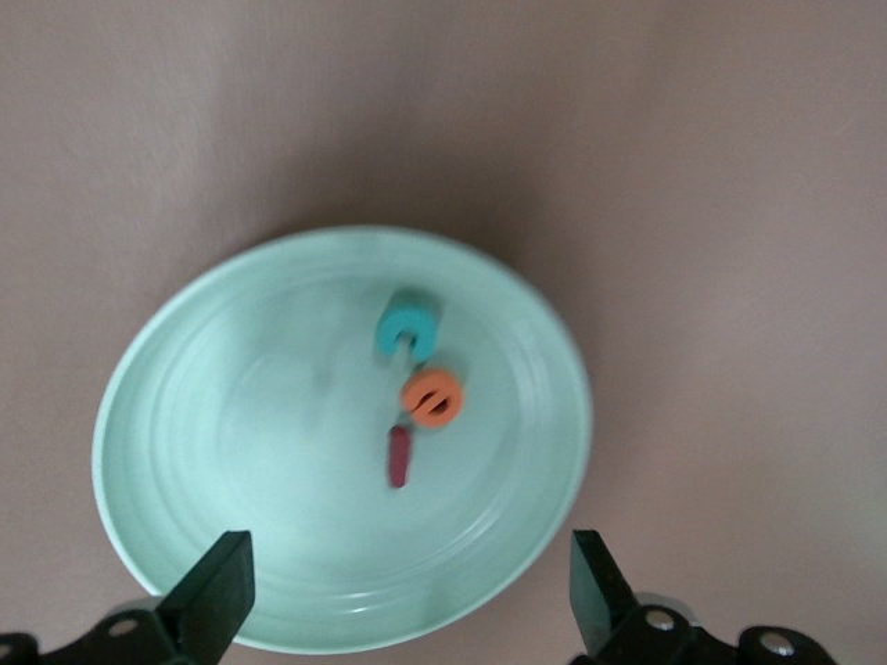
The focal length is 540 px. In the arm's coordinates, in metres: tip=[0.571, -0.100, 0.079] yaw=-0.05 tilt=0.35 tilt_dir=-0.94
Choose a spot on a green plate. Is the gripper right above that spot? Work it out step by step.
Green plate: pixel (223, 416)
Going straight down, the gripper lands at: (382, 417)
Error right in the picture ~ -0.066 m
Error up in the picture ~ 0.010 m
Picture right, in the arm's axes = (cos(yaw), sin(yaw)) = (cos(-0.05), sin(-0.05)) = (0.999, -0.050)
Picture up, in the arm's axes = (-sin(yaw), cos(yaw)) = (0.050, 0.999)
Move = error right * picture right + error up * picture up = -0.066 * (0.999, -0.050) + 0.010 * (0.050, 0.999) = (-0.065, 0.013) m
Goal = tip + move = (0.571, -0.100) + (-0.065, 0.013) = (0.506, -0.087) m
Distance to move = sqrt((-0.065)**2 + 0.013**2) = 0.066 m
Lined up (within 0.02 m)? 0.066 >= 0.02, so no
